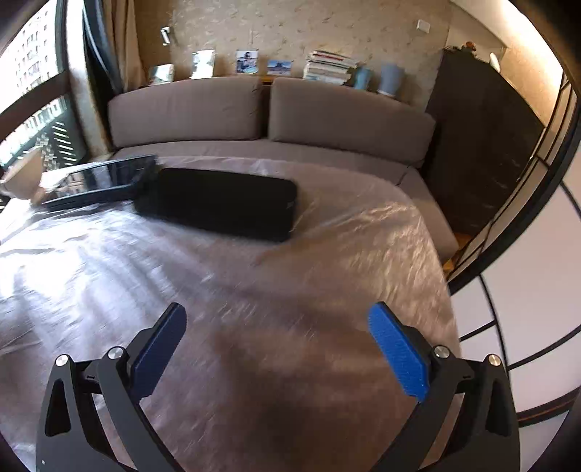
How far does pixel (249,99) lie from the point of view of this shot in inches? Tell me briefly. The distance from the camera to pixel (249,99) is 34.5 inches.
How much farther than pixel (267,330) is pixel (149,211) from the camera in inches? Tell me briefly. Pixel (149,211) is farther from the camera than pixel (267,330) by 1.6 inches.
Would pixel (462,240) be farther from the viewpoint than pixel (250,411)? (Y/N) Y.
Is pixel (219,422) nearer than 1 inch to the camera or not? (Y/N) N.
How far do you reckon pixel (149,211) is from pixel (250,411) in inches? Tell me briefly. Pixel (149,211) and pixel (250,411) are 6.0 inches apart.
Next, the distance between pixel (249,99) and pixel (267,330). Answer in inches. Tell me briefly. The actual distance between pixel (249,99) and pixel (267,330) is close to 42.0 inches.
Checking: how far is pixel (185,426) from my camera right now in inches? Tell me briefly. The estimated depth of pixel (185,426) from the camera is 2.9 inches.
